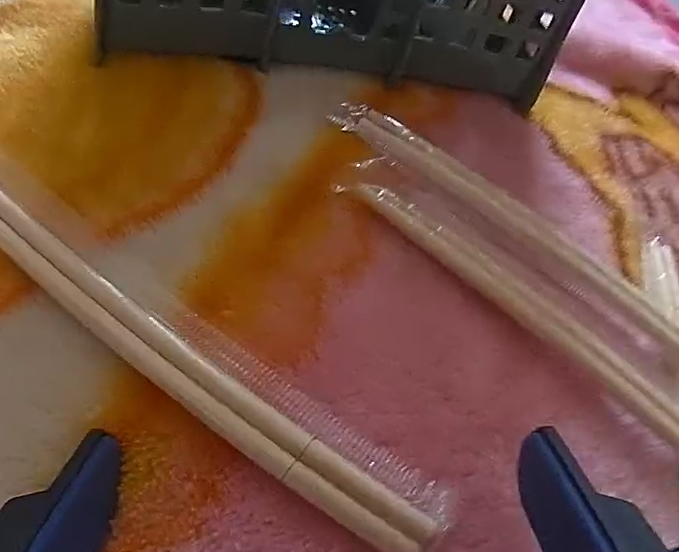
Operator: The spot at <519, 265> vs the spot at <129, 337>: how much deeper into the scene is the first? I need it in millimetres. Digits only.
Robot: 45
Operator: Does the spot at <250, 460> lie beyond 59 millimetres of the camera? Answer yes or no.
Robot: Yes
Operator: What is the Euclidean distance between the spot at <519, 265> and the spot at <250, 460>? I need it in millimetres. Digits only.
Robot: 96
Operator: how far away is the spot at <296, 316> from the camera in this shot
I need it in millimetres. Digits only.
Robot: 140
